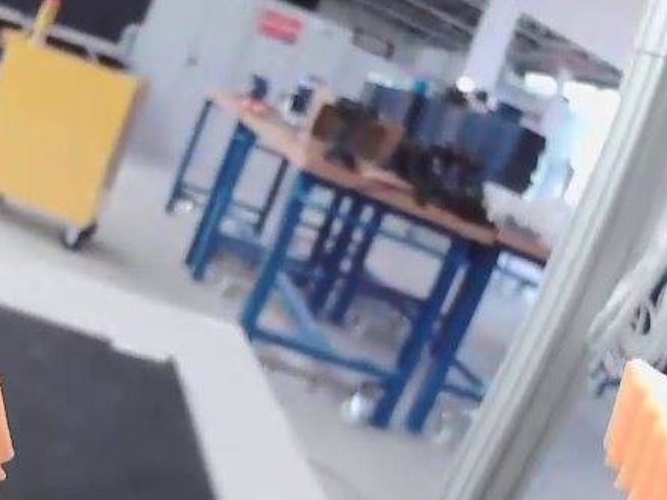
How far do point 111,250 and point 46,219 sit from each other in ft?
1.25

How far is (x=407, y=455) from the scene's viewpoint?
9.871 ft

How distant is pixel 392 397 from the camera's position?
10.514ft

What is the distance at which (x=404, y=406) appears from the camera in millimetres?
3475

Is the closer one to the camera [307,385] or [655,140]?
[655,140]

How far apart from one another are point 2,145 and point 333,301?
1.96 m

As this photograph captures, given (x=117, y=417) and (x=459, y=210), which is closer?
(x=117, y=417)

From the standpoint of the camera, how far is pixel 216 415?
0.86 meters

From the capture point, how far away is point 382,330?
4484 mm

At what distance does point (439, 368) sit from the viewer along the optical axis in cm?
326.8

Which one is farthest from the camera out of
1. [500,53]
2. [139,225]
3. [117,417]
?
[500,53]

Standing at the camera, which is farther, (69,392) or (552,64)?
(552,64)

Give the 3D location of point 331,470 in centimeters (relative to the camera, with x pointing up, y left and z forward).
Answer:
(-70.7, 0.2, 261.7)

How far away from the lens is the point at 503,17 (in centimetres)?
648.7

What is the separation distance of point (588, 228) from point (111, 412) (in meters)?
0.60

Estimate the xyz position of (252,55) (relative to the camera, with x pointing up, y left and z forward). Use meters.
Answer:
(1.442, 0.588, 6.056)

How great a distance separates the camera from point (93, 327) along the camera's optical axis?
95.8cm

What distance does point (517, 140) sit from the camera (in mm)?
3278

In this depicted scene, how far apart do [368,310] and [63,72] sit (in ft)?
7.23

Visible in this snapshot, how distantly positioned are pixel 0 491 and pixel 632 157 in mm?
792

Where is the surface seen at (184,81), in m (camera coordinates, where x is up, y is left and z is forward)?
(1.245, 1.089, 6.004)

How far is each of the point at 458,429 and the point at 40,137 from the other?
7.200 ft

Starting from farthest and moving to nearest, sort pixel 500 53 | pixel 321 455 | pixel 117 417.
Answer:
1. pixel 500 53
2. pixel 321 455
3. pixel 117 417
